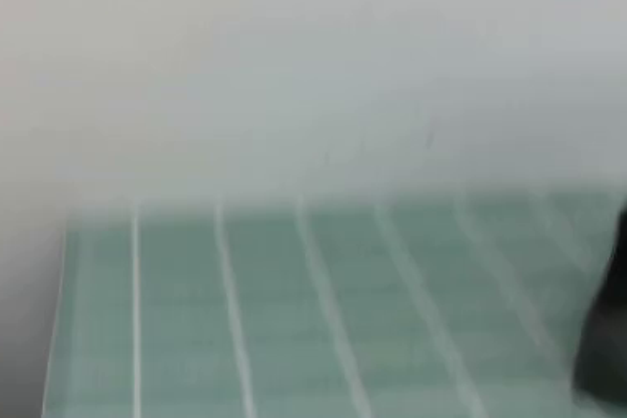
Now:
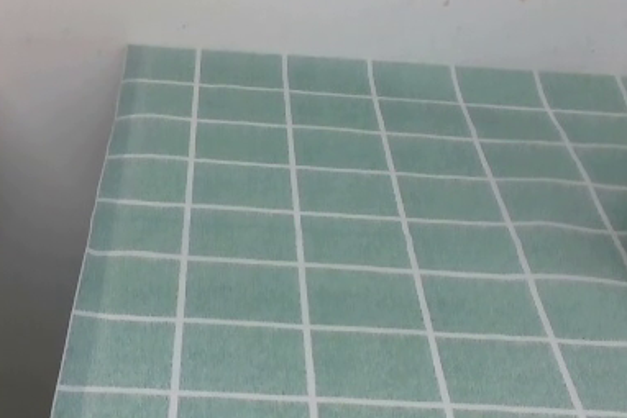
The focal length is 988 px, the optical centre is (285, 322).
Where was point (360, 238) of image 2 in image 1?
[306, 386]
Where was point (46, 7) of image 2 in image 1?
out of view
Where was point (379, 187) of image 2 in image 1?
[321, 329]
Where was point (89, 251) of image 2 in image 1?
out of view
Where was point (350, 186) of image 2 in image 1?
[292, 331]
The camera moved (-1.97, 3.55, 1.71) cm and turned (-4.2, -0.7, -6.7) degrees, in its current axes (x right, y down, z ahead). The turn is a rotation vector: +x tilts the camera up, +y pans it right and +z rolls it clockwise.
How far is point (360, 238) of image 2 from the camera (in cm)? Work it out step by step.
In image 1: (306, 386)
Lens distortion: small
With the camera's turn undone = (306, 386) rotated by (4.2, 0.7, 6.7) degrees = (315, 316)
Shift in y = 316 - 238 = 78 px
Pixels from centre = 316 - 322 = -6 px
Depth = (focal length * move down - pixels from centre * move ahead) / shift = (988 * 3.55 - (-6) * 1.71) / 78 = (3507.4 - (-10.26)) / 78 = 3517.66 / 78 = 45.1 cm
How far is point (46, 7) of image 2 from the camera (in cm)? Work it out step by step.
In image 1: out of view, so can't triangulate
Estimated depth ≈ 56.3 cm
